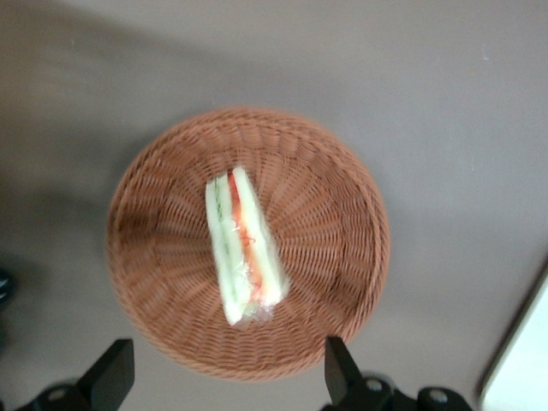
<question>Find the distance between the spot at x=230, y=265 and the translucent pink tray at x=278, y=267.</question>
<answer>I don't see a translucent pink tray.</answer>
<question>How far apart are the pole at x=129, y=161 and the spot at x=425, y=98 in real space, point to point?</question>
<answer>No pole in view, so I can't say.</answer>
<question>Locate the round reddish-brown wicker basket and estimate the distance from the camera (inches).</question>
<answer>x=334, y=180, 13.8 inches</answer>
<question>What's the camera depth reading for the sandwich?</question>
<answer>~11.6 inches</answer>
